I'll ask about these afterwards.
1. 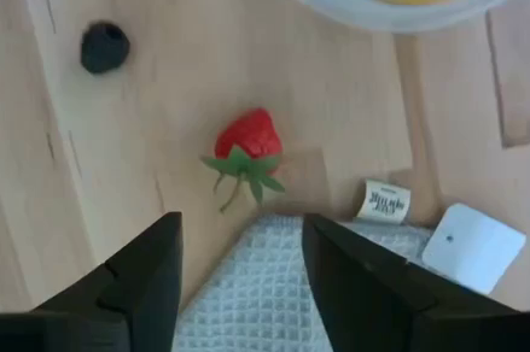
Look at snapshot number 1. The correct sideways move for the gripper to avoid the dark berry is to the right.
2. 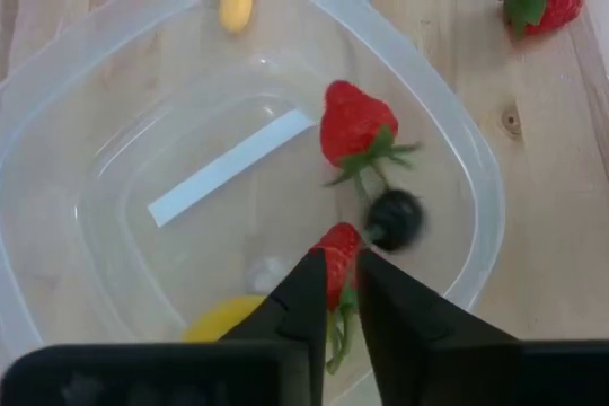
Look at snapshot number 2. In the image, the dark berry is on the right.
